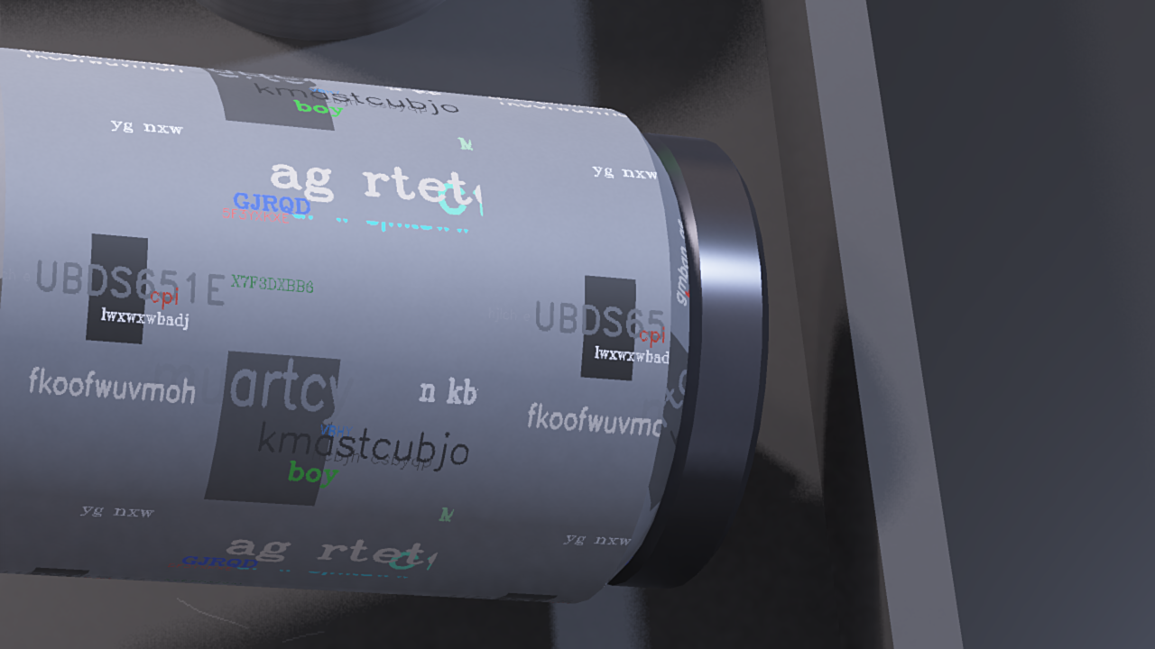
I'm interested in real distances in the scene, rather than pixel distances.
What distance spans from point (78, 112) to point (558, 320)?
8.6cm

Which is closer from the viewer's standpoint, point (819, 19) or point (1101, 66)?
point (819, 19)

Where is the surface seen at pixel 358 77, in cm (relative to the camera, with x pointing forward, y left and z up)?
(74.1, 4.8, 5.4)

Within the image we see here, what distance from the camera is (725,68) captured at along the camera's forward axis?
74.2 centimetres

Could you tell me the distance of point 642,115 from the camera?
0.734 m

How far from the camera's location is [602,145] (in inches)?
23.12

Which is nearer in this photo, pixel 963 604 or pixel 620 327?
pixel 620 327

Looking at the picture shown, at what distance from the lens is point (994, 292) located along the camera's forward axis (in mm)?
711

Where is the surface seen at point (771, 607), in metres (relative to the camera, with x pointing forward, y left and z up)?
(0.665, -0.038, -0.056)

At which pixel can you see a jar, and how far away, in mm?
[365,336], 555 mm

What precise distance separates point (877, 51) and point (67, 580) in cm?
21.6

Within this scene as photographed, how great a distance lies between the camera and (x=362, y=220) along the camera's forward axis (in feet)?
1.835

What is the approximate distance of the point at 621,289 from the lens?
0.570 meters

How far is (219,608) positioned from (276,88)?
0.131m

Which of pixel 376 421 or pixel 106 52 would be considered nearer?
pixel 376 421

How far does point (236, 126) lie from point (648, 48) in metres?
0.197

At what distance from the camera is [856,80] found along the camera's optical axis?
0.648 metres

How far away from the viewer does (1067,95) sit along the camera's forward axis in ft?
2.431
